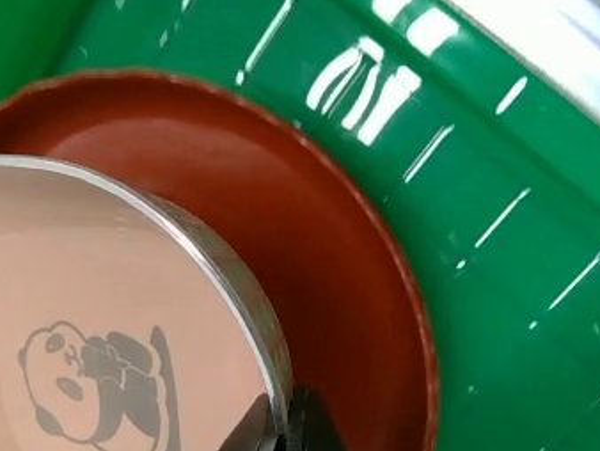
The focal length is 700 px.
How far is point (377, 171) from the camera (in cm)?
20.0
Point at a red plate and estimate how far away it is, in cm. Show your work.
Position in the image: (180, 141)
Opposite edges: (50, 80), (437, 386)
Span in pixels = √((437 − 50)² + (386 − 80)²) = 493 px
Physical span ≈ 13.7 cm
Distance from the camera = focal length × physical span / span in pixels = 700 × 13.7 / 493 = 19.5 cm
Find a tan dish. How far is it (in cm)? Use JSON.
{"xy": [15, 345], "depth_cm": 18.5}
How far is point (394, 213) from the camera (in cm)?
20.1
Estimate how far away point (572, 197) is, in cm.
18.5
